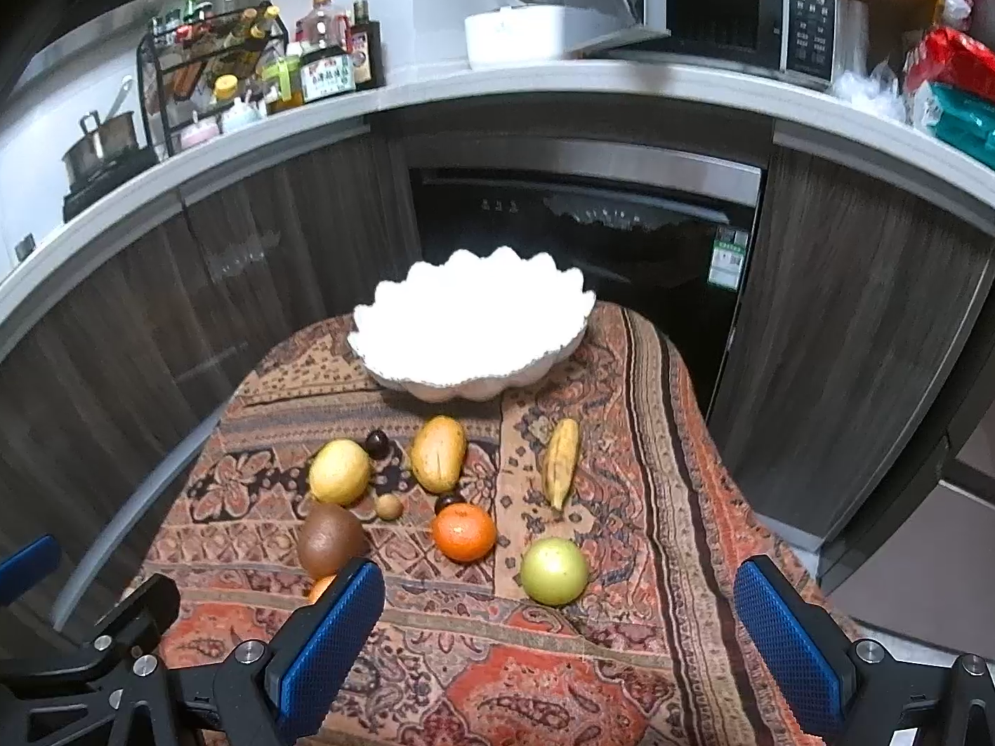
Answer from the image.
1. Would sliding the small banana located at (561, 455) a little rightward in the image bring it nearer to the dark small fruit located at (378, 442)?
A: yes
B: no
B
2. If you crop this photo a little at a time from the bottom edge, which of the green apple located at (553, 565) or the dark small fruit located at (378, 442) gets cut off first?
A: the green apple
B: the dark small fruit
A
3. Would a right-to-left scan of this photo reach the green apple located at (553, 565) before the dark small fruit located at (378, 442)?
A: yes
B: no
A
